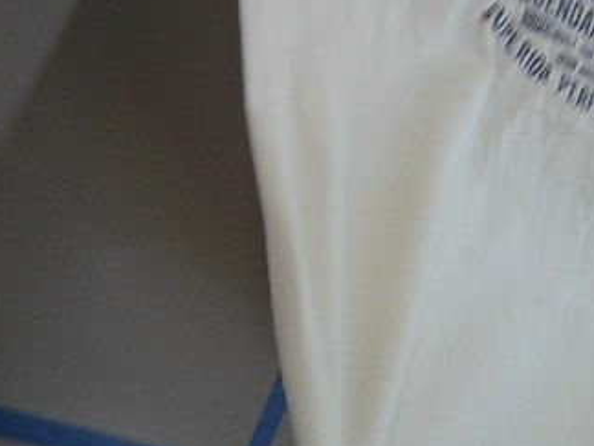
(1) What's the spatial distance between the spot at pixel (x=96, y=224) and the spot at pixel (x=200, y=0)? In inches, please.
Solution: 3.5
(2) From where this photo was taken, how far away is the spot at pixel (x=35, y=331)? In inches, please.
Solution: 11.6
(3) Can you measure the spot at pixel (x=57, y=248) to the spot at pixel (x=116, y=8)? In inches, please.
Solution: 3.4
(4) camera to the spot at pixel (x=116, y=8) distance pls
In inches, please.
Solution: 11.3
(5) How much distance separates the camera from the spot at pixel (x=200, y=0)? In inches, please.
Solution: 11.8
